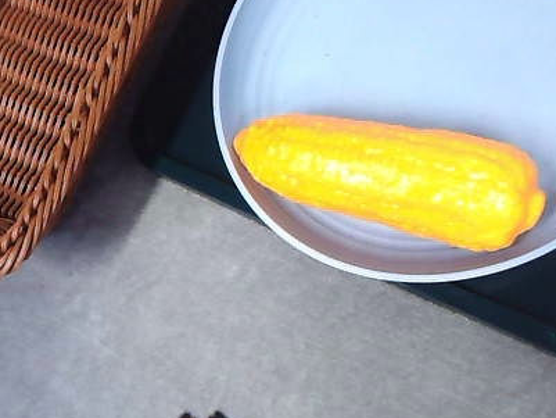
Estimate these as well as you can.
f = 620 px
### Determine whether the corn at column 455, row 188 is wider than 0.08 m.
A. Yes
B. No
B.

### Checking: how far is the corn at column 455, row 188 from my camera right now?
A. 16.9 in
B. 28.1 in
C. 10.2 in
C.

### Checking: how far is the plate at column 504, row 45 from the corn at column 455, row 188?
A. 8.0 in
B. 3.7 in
B.

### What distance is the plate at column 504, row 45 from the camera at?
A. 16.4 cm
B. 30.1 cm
B.

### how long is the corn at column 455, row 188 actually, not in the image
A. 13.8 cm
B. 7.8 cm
A.

